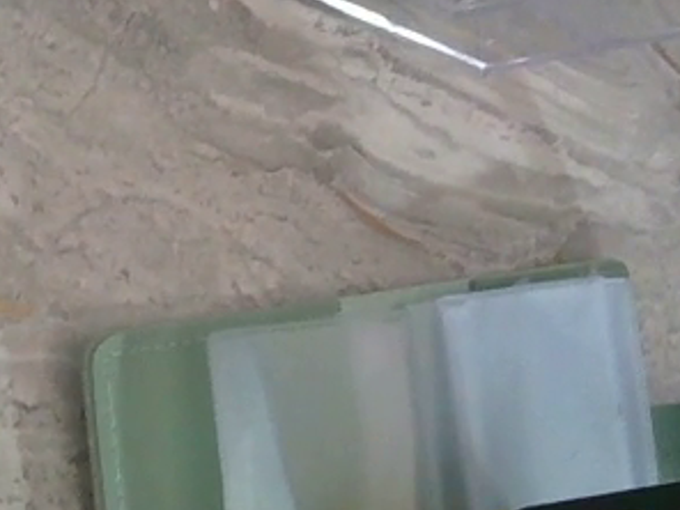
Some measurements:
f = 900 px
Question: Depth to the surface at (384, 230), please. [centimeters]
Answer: 21 centimeters

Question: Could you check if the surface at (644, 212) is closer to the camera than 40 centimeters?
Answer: yep

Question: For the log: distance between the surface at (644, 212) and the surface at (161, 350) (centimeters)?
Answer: 16 centimeters

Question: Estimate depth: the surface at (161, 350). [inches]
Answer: 7 inches

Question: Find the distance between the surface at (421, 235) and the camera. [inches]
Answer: 8 inches

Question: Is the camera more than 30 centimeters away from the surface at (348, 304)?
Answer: nope

